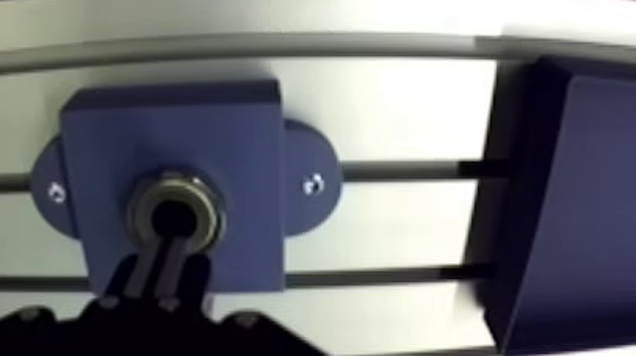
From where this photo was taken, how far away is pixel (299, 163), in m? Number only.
0.217
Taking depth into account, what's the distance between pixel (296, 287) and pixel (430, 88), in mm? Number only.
101
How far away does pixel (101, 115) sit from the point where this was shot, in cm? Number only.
18.7
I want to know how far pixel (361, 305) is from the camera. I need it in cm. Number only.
26.1
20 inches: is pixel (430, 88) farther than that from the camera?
No.
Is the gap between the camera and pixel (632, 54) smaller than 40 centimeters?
Yes.
